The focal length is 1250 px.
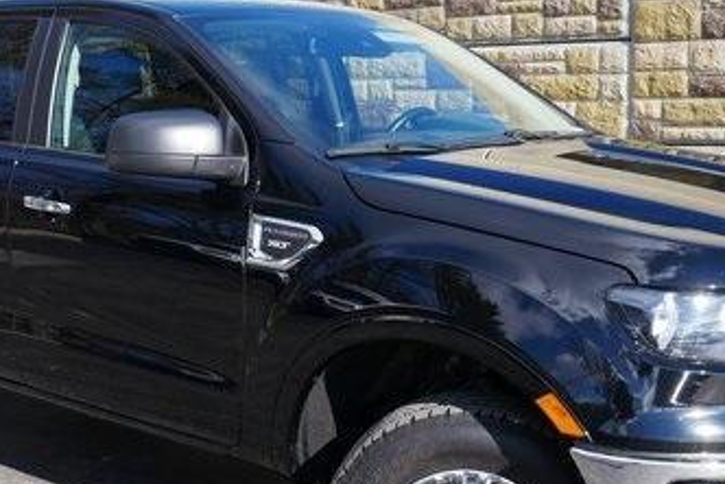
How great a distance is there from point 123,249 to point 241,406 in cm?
63

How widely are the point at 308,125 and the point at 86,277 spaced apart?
899mm

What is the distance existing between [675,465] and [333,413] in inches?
42.6

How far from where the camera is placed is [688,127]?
774 cm

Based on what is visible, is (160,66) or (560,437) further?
(160,66)

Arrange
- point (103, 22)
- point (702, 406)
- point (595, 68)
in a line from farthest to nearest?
point (595, 68), point (103, 22), point (702, 406)

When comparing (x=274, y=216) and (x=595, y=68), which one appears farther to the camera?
(x=595, y=68)

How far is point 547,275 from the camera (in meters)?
3.02

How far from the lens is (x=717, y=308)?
2887 mm

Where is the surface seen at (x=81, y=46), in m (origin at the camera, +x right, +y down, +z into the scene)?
(-0.96, -0.66, 4.29)

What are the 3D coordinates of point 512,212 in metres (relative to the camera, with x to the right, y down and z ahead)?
(0.38, -0.07, 3.17)

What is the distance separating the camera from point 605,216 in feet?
10.3

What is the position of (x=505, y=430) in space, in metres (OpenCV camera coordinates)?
(0.36, 0.47, 3.12)

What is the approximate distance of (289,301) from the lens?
3453mm

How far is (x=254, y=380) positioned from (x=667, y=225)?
125cm

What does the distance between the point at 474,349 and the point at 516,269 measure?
0.75ft

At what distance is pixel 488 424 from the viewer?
124 inches

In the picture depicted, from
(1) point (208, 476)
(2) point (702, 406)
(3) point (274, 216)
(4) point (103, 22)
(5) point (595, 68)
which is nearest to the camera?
(2) point (702, 406)

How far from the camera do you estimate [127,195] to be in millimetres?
3864

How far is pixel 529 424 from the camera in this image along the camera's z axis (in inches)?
123

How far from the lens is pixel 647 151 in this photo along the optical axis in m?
4.15

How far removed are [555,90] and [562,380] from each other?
18.0ft

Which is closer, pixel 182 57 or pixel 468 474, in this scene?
pixel 468 474
